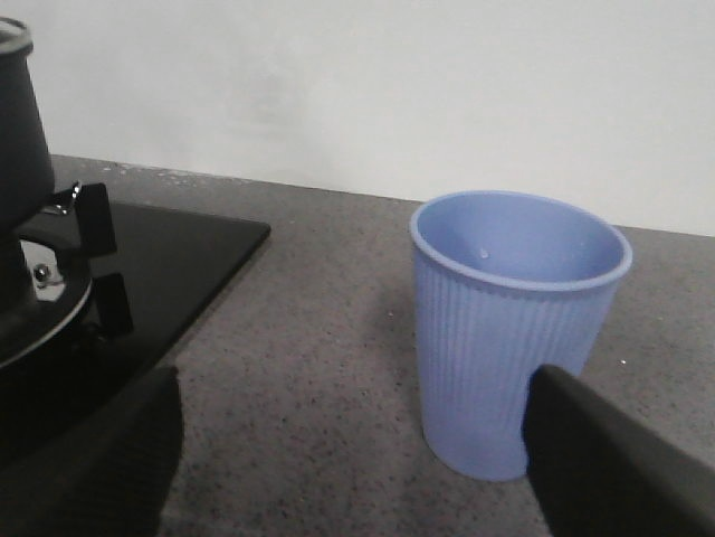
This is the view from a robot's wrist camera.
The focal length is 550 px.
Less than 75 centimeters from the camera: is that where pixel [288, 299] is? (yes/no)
Yes

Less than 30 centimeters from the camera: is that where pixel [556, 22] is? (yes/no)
No

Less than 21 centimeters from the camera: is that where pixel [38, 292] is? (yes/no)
No

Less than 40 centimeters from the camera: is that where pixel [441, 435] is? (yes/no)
Yes

